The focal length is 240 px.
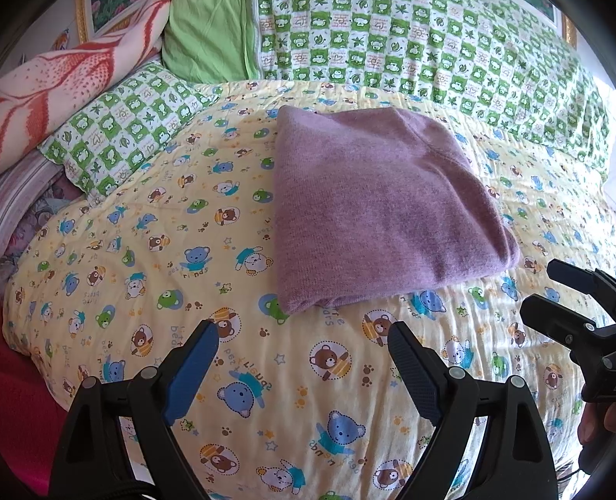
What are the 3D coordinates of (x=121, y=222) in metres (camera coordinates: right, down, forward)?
(-0.279, -0.044, 0.276)

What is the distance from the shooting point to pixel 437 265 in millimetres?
193

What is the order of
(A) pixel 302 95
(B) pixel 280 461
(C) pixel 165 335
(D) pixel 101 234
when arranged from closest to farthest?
(B) pixel 280 461
(C) pixel 165 335
(D) pixel 101 234
(A) pixel 302 95

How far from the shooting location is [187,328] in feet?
0.622

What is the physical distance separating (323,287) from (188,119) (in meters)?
0.485

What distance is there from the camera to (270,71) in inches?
18.51

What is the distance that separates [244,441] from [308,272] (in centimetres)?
14.5

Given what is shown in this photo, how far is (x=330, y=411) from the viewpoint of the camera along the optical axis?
0.151 meters

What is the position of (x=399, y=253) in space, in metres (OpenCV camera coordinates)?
(0.077, 0.003, 0.190)

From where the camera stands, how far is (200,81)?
1.554 ft

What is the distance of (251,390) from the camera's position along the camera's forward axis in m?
0.160

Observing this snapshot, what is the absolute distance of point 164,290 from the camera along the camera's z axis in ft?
0.697

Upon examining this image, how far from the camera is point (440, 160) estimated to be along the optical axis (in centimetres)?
23.8

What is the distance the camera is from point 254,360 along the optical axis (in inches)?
6.88

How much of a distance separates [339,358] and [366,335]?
3.2 centimetres

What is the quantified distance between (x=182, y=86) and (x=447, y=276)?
0.614 meters

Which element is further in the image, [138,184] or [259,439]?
[138,184]

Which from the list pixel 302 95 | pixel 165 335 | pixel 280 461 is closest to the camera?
pixel 280 461

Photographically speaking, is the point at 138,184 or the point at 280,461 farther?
the point at 138,184

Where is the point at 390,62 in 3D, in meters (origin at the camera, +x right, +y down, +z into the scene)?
(0.191, -0.433, 0.397)

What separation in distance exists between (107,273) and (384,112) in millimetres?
452

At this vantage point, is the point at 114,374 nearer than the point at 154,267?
Yes

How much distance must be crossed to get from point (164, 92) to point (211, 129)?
164 mm
